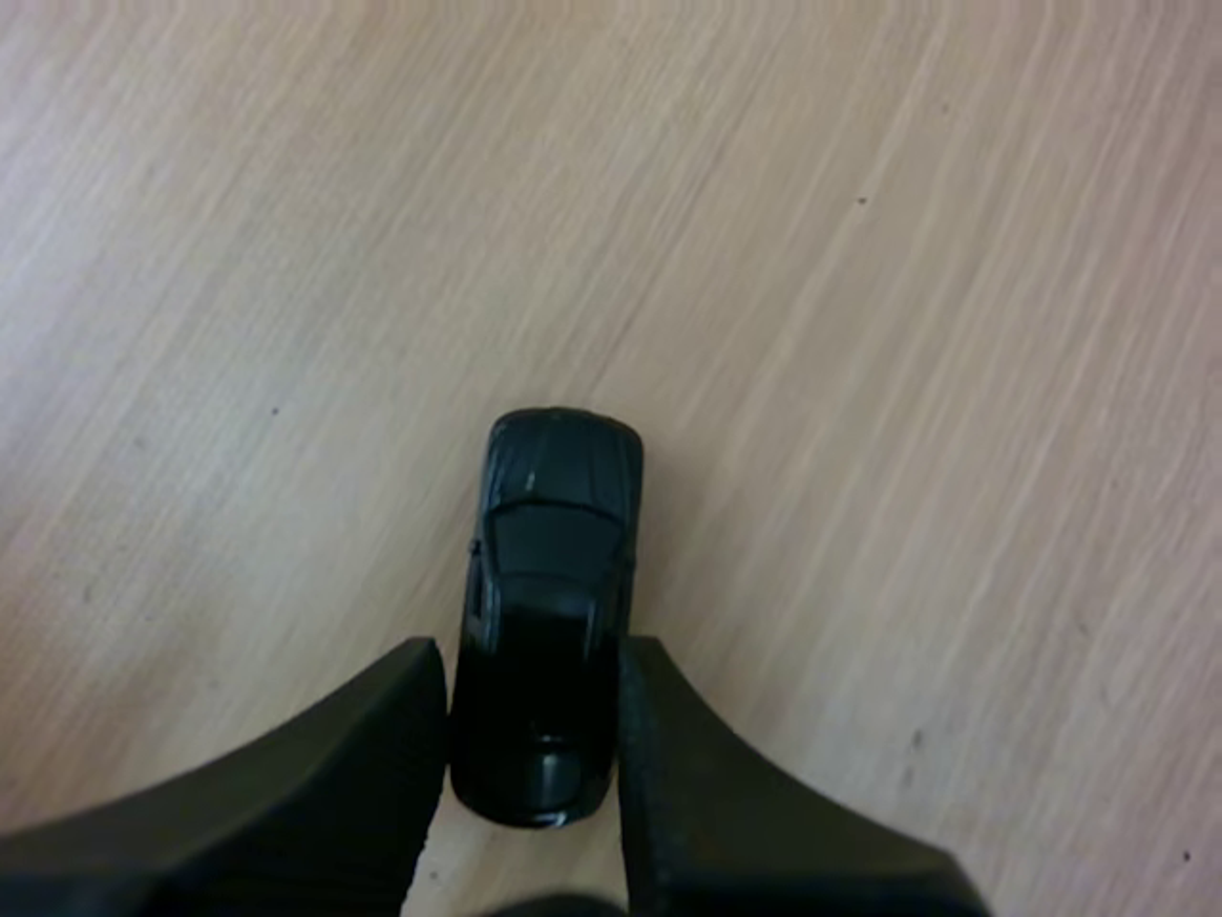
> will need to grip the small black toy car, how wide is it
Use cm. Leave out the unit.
2.5
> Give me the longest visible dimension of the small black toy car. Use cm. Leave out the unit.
6.4
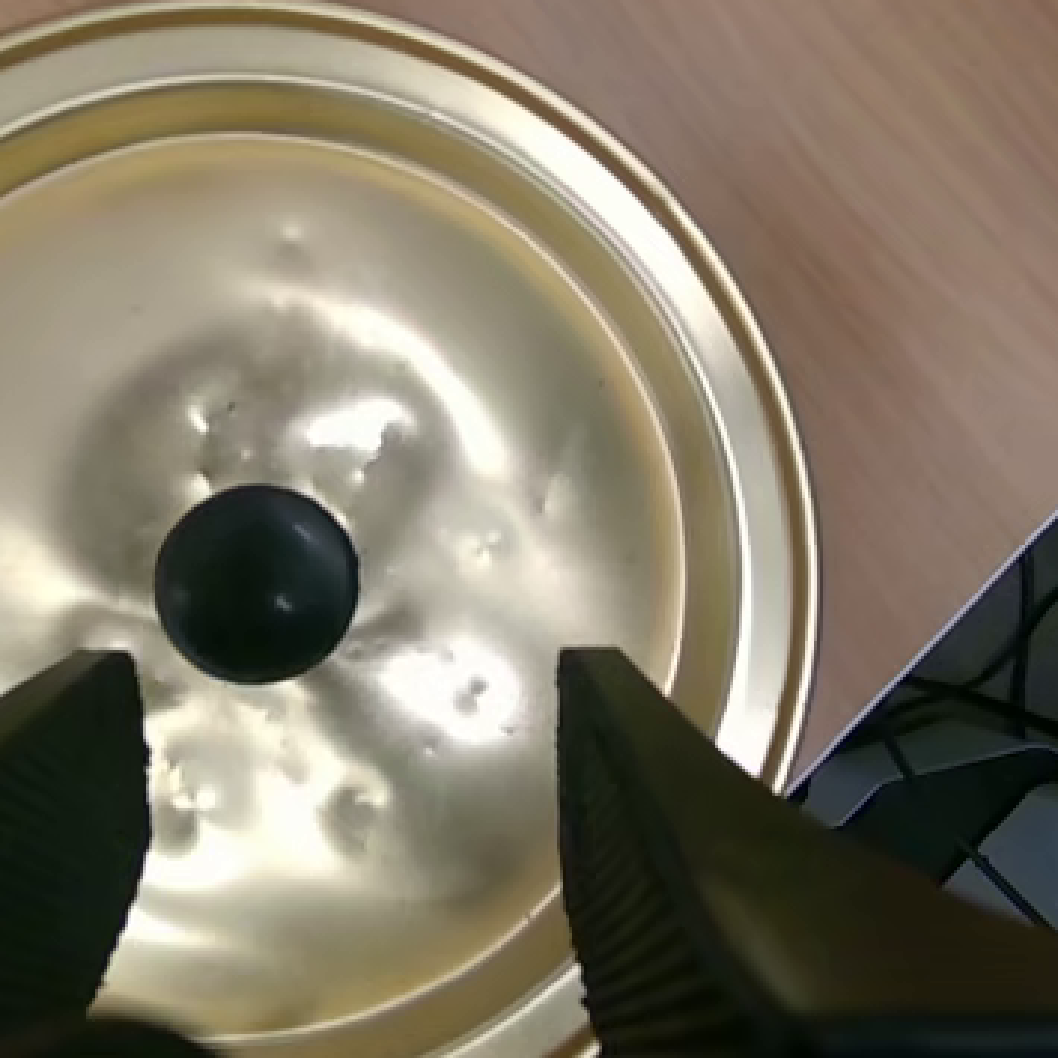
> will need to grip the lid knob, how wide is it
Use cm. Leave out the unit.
2.8
